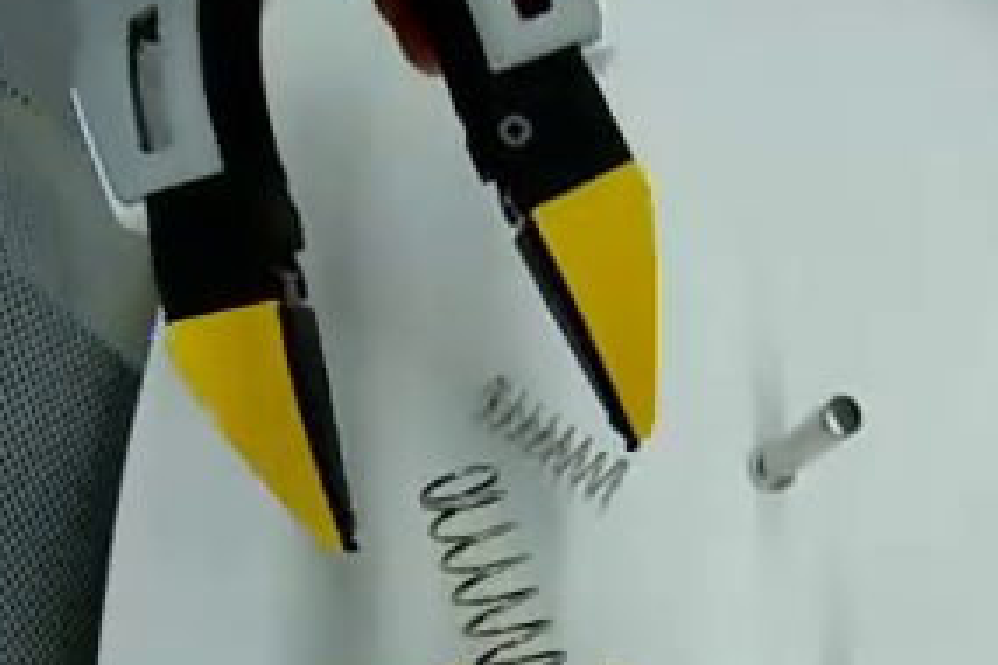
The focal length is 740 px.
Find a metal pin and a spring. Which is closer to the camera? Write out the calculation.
Metal pin: at (838, 418), depth ≈ 18.2 cm
Spring: at (579, 463), depth ≈ 23.5 cm
Compare the depths: 18.2 < 23.5
Answer: metal pin
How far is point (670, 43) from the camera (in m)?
0.313
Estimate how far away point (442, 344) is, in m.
0.251
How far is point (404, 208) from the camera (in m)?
0.273
